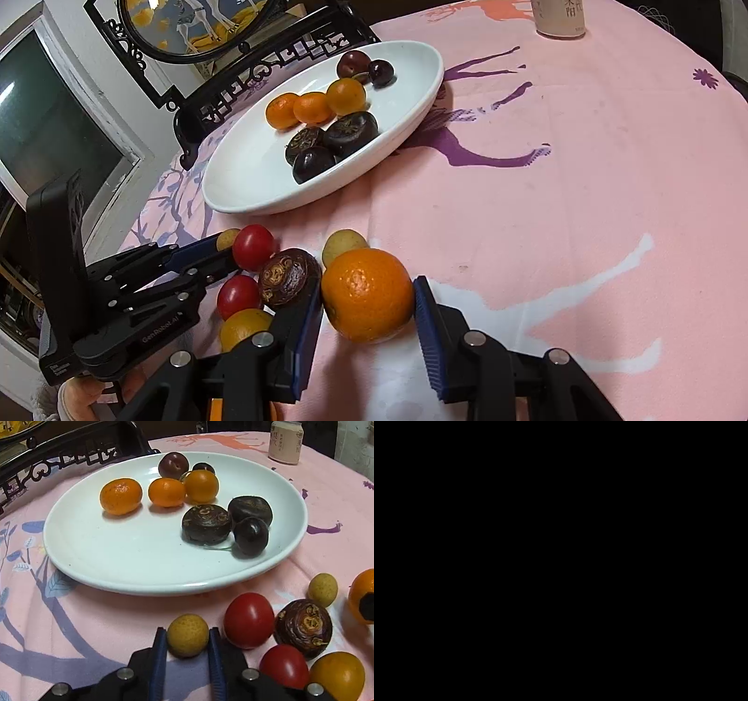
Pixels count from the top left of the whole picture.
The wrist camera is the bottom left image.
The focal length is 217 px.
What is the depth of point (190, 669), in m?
0.119
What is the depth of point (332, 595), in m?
0.130
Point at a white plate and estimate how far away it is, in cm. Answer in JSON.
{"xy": [123, 562], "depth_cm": 17.1}
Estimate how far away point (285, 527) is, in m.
0.174
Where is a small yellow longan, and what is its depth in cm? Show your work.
Location: (187, 640)
Edges: (188, 613), (188, 658)
Span in the image = 658 - 613 = 45 px
True span ≈ 2.5 cm
Distance from the camera = focal length × true span / span in the image = 217 × 2.5 / 45 = 12.1 cm
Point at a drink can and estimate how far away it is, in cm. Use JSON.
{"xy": [286, 441], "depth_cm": 31.1}
